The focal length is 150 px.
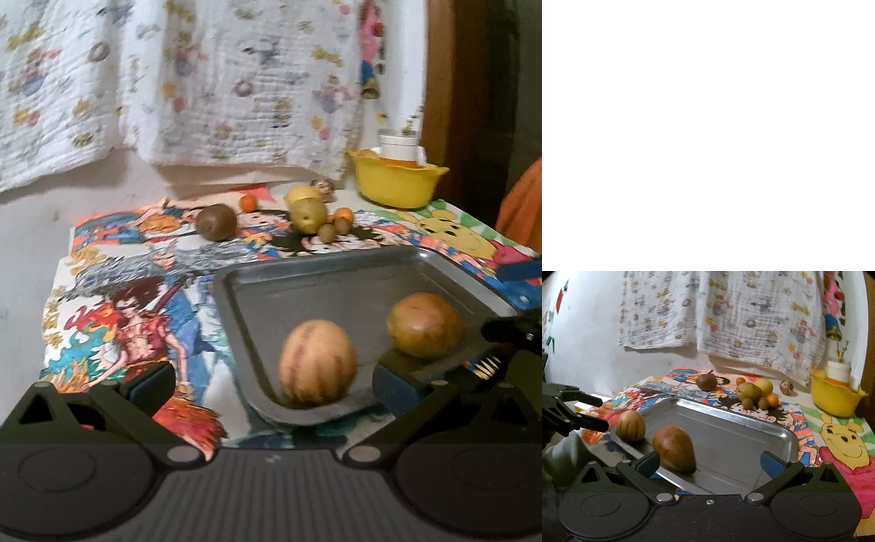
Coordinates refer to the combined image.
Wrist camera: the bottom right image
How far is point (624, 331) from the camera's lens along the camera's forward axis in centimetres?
67.0

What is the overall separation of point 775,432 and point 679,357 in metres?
0.54

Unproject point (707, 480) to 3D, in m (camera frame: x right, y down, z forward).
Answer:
(-0.004, 0.086, 0.191)

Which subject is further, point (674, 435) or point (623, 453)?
point (623, 453)

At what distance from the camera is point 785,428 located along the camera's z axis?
27.4 centimetres

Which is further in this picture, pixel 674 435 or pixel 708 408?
pixel 708 408

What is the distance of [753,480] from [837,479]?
147 mm

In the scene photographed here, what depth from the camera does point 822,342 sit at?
38.8cm

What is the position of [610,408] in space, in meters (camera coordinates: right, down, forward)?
(-0.269, -0.018, 0.354)

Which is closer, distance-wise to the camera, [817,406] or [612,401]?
[612,401]

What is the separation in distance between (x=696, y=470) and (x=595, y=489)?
168mm

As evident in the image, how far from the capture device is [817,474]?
0.06 metres

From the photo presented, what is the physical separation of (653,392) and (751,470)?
0.34 metres

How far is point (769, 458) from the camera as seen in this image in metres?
0.11

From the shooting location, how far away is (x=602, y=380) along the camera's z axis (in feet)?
3.13

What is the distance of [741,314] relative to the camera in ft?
1.51

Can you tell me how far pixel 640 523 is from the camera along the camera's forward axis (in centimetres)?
3.8
